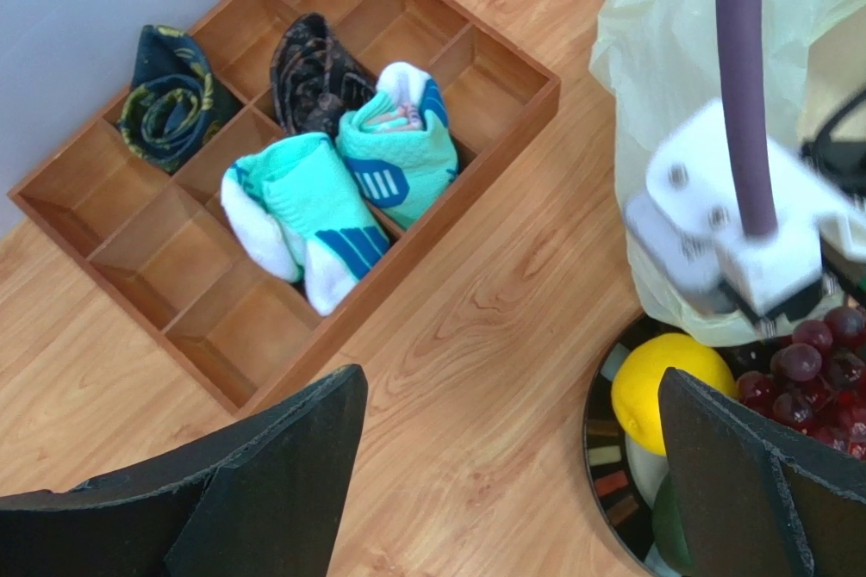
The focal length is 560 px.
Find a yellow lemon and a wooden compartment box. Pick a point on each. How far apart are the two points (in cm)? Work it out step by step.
Yellow lemon: at (673, 350), depth ≈ 36.7 cm
Wooden compartment box: at (133, 218), depth ≈ 41.7 cm
Difference across the image ≈ 40.3 cm
Depth difference = 41.7 - 36.7 = 5.0 cm
Straight-line distance = √(difference across the image² + depth difference²) = √(40.3² + 5.0²) = 40.6 cm
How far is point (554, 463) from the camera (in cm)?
41.6
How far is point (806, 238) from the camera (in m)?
0.154
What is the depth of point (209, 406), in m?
0.429
